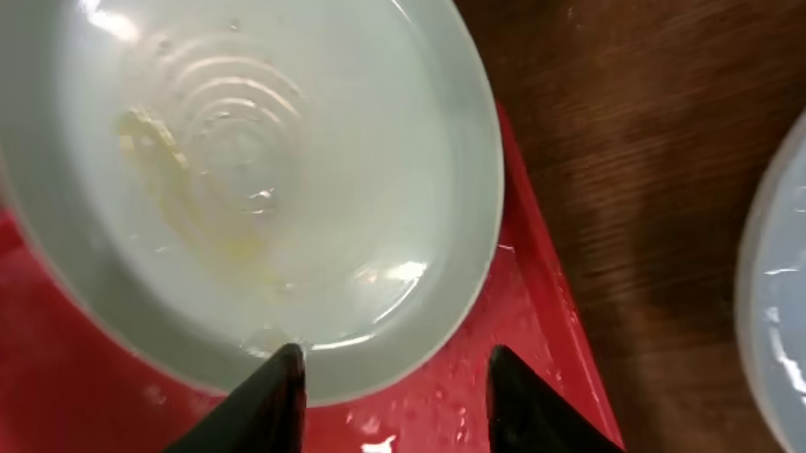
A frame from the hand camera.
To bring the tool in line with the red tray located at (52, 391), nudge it left.
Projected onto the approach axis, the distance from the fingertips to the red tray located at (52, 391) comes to 11.2 centimeters.
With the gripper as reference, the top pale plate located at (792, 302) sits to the right.
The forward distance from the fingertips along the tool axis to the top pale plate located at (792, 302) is 4.2 centimeters.
